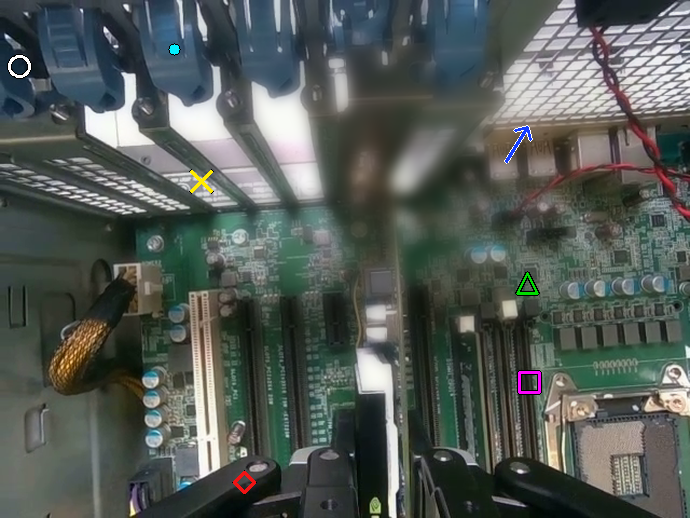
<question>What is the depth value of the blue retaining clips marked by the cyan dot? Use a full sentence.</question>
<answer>In camera coordinates, the blue retaining clips marked by the cyan dot has a depth of 0.086 m.</answer>
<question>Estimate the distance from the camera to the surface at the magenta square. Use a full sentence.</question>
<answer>The distance between the lens and the surface at the magenta square is 0.205 m.</answer>
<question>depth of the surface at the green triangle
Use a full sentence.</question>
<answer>The surface at the green triangle is at a depth of 0.209 m.</answer>
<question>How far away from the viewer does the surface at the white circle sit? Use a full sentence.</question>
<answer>Seen from the camera, the surface at the white circle lies at a depth of 0.093 m.</answer>
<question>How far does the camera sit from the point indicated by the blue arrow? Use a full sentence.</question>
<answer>Measured from the camera, the point indicated by the blue arrow is 0.179 m away.</answer>
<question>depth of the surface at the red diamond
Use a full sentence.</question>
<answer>The camera is separated from the surface at the red diamond by 0.088 m.</answer>
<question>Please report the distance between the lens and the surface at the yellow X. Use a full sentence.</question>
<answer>The distance from the camera to the surface at the yellow X is 0.159 m.</answer>
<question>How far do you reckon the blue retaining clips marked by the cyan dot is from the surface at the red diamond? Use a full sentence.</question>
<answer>Measured in 3D, the distance from the blue retaining clips marked by the cyan dot to the surface at the red diamond is 0.091 m.</answer>
